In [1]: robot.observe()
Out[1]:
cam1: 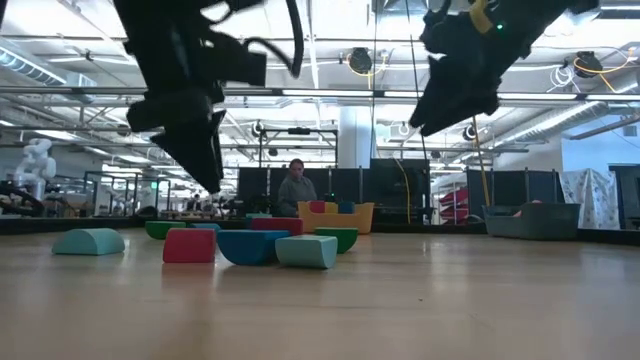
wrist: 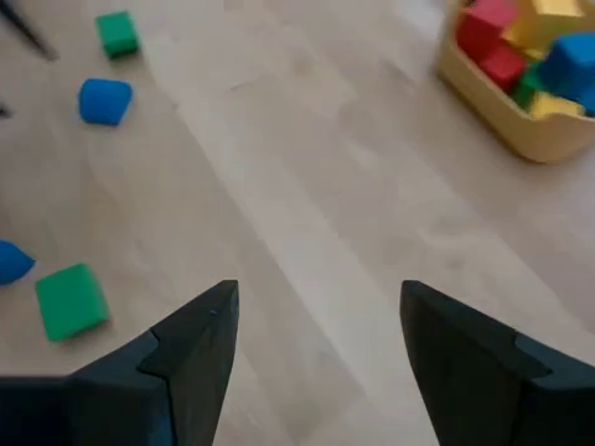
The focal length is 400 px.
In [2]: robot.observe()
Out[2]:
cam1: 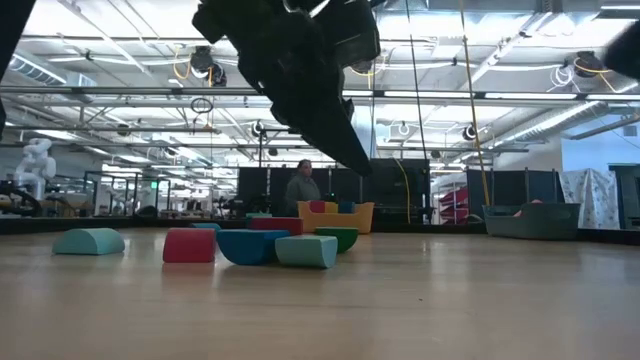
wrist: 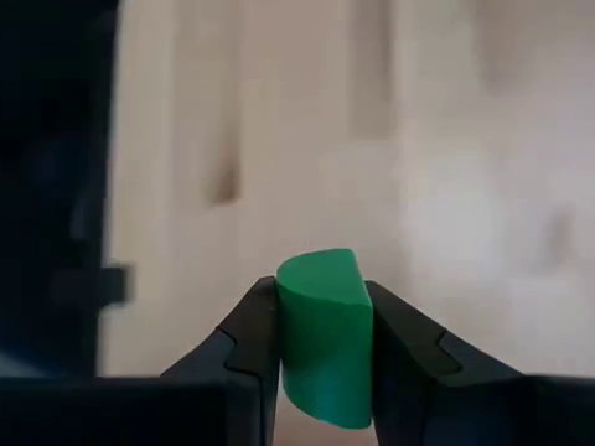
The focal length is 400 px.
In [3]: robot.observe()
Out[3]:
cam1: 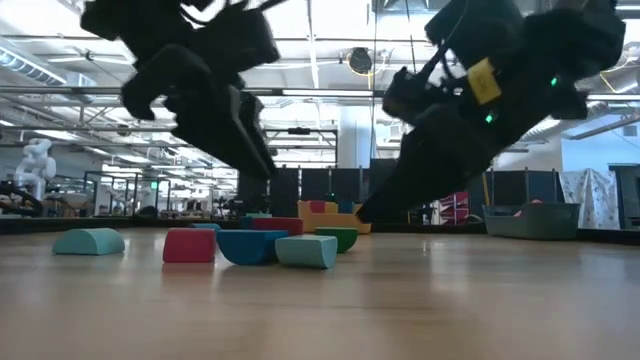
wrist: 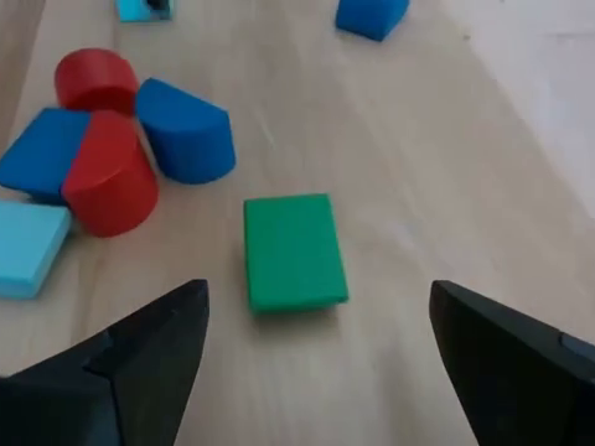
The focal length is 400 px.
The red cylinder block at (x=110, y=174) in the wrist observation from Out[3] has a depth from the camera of 131 mm.
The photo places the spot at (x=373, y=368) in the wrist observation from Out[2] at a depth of 88 mm.
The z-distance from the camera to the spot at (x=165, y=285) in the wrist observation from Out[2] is 240 mm.
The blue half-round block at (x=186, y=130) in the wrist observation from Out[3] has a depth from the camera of 140 mm.
